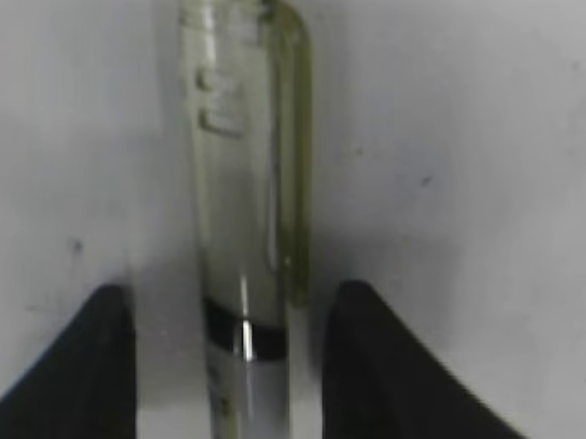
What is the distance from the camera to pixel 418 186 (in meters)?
0.12

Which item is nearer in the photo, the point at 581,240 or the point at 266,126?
the point at 266,126

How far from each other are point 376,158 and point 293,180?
0.51 inches

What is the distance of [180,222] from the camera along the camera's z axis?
0.374ft

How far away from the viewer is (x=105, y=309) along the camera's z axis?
4.23 inches

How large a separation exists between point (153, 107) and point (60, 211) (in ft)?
0.06

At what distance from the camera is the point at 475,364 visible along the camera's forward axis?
132mm

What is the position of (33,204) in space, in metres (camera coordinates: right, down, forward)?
(-0.034, -0.002, 0.110)

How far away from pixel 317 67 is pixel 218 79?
0.050 ft

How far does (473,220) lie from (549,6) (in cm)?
3.1

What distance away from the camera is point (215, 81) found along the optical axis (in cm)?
9.8

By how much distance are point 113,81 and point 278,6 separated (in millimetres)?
23

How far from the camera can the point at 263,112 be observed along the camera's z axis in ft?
0.33

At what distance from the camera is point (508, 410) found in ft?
0.45

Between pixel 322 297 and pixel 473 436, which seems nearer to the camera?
pixel 473 436

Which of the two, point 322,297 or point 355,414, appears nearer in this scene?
point 355,414

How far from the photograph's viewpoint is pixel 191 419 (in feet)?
0.42

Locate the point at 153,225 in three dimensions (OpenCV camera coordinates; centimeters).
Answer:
(-1.9, 0.1, 11.4)

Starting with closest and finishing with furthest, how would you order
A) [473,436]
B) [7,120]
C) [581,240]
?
[473,436], [7,120], [581,240]

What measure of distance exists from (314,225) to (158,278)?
2.3cm

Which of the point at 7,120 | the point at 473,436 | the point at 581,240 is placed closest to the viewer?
the point at 473,436

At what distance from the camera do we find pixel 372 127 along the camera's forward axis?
0.11m

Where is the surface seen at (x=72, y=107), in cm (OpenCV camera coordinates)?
(-2.8, -1.4, 10.5)
